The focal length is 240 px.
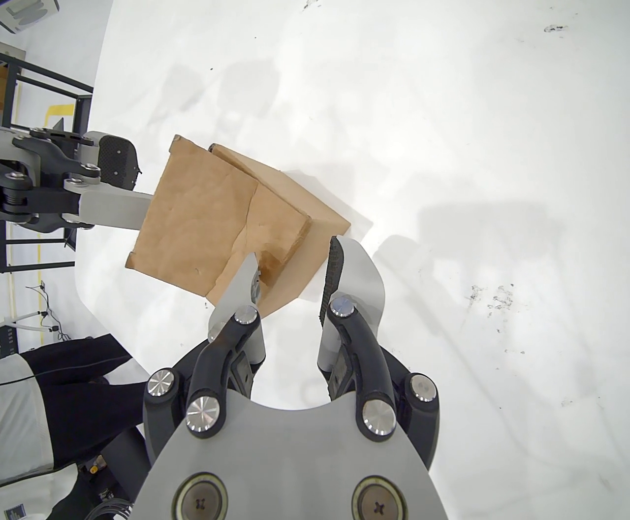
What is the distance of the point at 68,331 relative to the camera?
7.385 ft

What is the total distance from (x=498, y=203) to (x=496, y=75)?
0.080 meters

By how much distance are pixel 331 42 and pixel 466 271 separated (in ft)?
0.664

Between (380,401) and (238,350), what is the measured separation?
44 mm

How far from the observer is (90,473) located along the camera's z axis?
1.026 meters

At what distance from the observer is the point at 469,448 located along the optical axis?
0.496ft

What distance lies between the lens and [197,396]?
0.061 metres

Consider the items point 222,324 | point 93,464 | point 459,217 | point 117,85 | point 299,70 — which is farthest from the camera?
point 93,464

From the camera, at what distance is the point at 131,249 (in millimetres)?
336

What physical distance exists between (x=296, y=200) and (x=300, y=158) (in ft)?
0.299

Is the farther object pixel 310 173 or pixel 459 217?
pixel 310 173

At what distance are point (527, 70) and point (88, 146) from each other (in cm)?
30.3

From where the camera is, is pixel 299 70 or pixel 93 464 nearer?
pixel 299 70

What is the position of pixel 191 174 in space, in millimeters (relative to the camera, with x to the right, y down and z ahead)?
(-59, -44, 128)

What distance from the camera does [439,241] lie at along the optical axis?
0.505 feet

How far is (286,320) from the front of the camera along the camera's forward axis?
0.218 meters

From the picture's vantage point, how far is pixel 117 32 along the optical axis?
32.5 cm

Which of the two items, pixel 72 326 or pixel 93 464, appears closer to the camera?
pixel 93 464

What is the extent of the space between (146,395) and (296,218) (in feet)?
0.281

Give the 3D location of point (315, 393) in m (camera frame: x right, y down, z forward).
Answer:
(0.014, 0.124, 0.209)

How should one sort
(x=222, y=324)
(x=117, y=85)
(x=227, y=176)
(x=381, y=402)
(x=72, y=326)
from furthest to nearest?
(x=72, y=326), (x=117, y=85), (x=227, y=176), (x=222, y=324), (x=381, y=402)

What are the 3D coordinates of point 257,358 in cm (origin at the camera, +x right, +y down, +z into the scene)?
(-1.6, 3.9, 8.8)

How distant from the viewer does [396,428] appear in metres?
0.054
